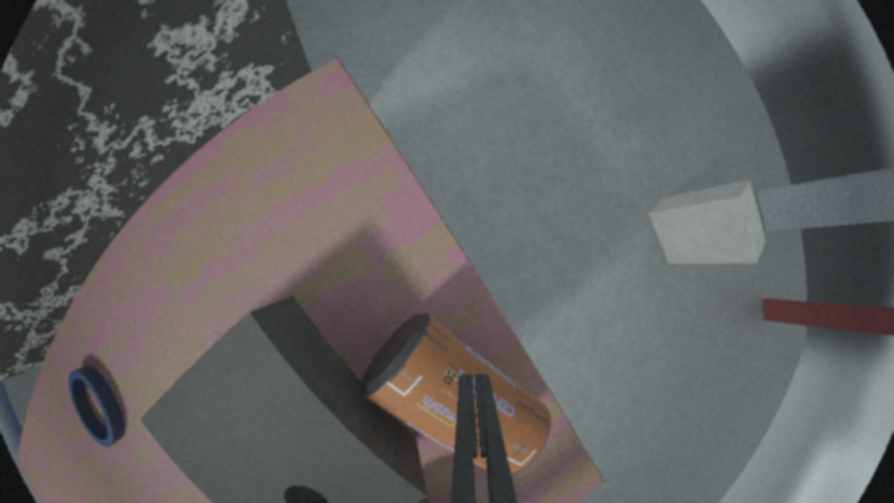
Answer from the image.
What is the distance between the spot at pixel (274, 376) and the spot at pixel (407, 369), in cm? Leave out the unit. 7.1
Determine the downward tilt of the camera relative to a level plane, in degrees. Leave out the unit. 79
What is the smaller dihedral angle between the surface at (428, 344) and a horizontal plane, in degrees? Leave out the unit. 42
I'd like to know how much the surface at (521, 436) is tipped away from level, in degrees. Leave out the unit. 17
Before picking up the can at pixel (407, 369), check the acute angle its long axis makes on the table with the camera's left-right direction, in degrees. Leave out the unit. 41
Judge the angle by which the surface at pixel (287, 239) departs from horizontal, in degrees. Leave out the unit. 0
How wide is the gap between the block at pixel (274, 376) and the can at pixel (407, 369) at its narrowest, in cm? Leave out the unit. 0.8
